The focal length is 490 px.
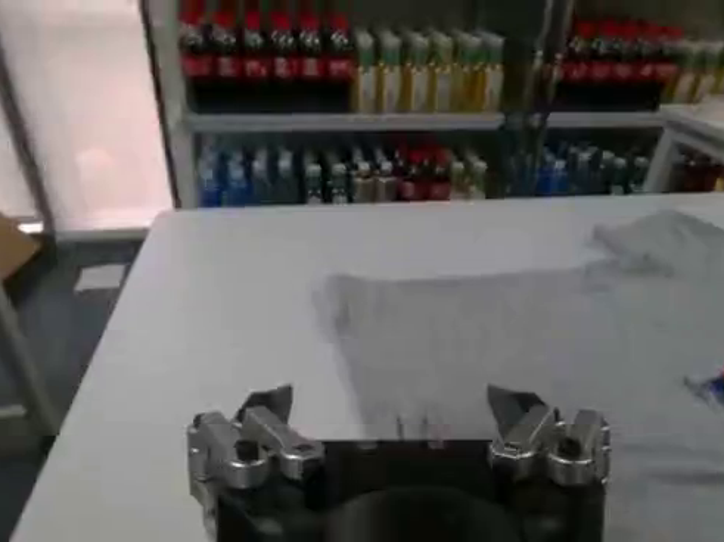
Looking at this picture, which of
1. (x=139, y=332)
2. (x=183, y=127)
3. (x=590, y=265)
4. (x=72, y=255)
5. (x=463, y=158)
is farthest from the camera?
(x=72, y=255)

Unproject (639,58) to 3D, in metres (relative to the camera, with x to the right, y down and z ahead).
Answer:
(0.806, -0.619, 1.407)

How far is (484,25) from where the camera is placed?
5.114ft

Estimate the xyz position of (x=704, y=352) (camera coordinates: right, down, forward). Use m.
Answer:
(0.300, 0.072, 0.421)

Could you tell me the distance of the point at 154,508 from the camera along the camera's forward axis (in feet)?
0.92

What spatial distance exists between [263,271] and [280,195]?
0.92 meters

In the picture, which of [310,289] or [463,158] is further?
[463,158]

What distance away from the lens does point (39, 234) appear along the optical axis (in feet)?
6.41

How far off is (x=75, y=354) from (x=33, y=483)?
0.46m

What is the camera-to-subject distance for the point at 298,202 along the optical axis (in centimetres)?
145.2

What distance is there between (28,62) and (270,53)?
1010 mm

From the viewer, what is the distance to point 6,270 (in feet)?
5.59

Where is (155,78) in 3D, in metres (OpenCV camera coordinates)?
(-0.474, -0.441, 1.117)

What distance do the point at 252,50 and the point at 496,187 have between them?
2.643 feet

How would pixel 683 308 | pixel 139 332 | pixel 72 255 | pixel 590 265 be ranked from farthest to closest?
1. pixel 72 255
2. pixel 590 265
3. pixel 683 308
4. pixel 139 332

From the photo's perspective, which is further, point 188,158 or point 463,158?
point 463,158

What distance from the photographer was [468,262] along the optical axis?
541mm

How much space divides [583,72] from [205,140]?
1147 mm

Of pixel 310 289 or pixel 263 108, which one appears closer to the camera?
pixel 310 289

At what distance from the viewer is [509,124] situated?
54.60 inches

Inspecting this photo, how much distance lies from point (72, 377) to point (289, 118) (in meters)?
0.98

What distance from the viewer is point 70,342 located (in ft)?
5.05

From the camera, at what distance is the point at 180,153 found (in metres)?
1.29
